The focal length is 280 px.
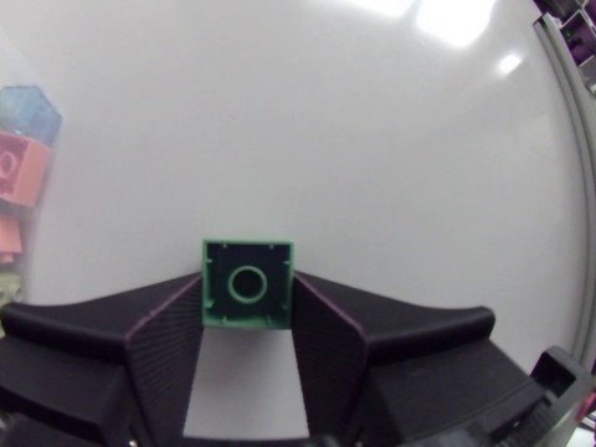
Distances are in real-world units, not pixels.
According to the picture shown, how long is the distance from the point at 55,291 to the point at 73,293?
0.013 m

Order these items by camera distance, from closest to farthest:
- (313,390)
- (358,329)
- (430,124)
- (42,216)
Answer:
(358,329), (313,390), (42,216), (430,124)

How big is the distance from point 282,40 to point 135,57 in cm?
8.2

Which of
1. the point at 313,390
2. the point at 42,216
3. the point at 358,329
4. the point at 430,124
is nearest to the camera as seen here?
the point at 358,329

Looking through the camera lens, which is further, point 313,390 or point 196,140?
point 196,140

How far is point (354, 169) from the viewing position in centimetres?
12.9

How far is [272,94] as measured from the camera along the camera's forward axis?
0.412 ft

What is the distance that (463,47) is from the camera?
158 millimetres

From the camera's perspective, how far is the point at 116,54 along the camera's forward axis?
0.370 feet

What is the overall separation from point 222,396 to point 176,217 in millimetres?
85

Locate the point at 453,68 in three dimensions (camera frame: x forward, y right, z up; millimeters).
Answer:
(152, 113, 101)

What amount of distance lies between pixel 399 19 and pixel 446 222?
138mm

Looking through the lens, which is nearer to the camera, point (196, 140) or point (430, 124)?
point (196, 140)

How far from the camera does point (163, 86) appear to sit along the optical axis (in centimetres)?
11.6

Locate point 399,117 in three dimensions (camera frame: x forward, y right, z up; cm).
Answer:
(13.7, 5.6, 5.5)

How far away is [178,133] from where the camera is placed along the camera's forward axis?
0.380ft

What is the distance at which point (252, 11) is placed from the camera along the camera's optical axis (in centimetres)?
12.9

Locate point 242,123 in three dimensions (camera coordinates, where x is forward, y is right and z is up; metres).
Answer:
(0.122, -0.024, 0.046)

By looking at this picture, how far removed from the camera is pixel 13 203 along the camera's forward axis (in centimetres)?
7.7

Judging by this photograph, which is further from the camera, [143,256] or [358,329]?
[143,256]

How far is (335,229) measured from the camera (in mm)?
125

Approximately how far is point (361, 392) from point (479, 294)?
13.1 centimetres

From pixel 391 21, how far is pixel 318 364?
0.197 metres
